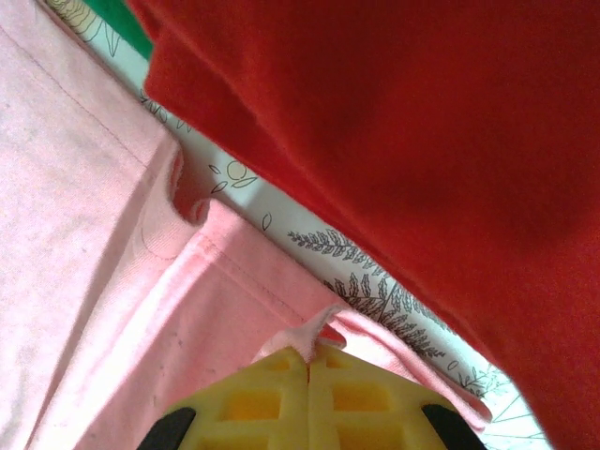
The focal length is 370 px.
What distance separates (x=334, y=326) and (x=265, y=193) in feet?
0.177

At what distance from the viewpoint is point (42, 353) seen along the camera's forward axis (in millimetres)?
176

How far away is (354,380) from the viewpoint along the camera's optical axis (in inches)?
2.84

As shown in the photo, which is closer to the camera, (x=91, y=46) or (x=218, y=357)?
(x=91, y=46)

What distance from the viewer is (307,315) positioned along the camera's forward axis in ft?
0.461

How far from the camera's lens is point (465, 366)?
0.443ft

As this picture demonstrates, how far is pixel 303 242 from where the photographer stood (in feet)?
0.445

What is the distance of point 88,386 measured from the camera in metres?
0.160

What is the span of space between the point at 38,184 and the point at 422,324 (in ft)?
0.542

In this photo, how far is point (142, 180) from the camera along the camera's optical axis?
14.2 centimetres

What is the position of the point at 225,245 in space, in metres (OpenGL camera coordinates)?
(-0.030, -0.008, -0.141)

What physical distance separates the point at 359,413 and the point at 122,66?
13.7 centimetres

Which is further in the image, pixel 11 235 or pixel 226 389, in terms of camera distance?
pixel 11 235

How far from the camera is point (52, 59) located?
0.450ft

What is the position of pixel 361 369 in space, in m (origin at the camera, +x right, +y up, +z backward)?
(0.012, -0.030, -0.076)

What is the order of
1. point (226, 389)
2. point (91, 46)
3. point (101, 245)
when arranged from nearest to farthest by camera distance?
point (226, 389), point (91, 46), point (101, 245)

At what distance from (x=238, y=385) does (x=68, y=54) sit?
13.7 cm
